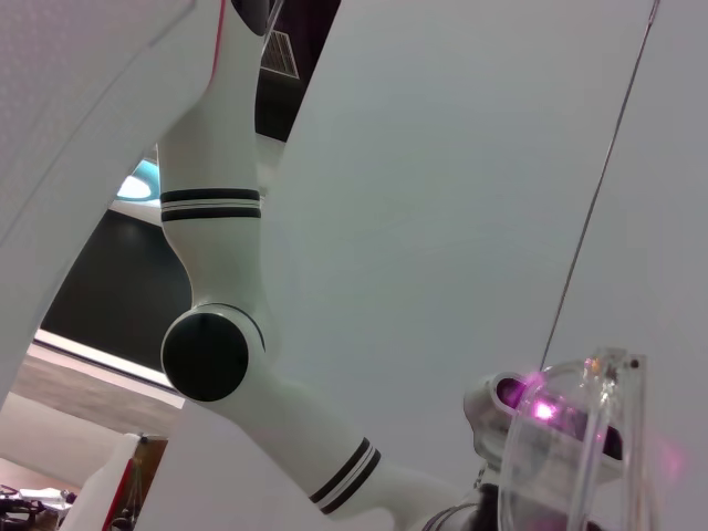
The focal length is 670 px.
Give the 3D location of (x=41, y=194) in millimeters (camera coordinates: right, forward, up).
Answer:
(-136, 288, 31)

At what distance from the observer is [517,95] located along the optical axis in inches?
33.52

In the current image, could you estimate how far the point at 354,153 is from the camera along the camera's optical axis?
2.789ft

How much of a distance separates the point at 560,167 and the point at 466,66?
0.180 meters

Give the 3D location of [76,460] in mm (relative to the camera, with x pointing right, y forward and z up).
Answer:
(-1569, 3730, -1067)

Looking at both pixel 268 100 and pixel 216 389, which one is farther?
pixel 268 100

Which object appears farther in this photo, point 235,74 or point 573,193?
point 573,193

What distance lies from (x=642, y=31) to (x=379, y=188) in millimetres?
391

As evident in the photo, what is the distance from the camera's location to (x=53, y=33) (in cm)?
26.3

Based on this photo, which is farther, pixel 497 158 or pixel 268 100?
pixel 268 100

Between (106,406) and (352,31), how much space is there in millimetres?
4147

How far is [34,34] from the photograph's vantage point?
0.831 feet

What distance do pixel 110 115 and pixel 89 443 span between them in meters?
4.029

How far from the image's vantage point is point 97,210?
0.341 m

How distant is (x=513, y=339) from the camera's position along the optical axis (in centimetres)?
76.6

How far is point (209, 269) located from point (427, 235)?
0.403m

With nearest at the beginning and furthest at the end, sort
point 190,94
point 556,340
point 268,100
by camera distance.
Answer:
point 190,94 → point 556,340 → point 268,100

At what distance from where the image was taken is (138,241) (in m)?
4.436

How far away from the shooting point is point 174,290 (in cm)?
444.7

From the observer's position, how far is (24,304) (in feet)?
0.998

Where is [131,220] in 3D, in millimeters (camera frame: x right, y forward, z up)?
(-1522, 4451, 309)

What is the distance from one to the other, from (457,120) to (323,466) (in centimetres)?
53.3

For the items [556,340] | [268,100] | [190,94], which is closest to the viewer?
[190,94]
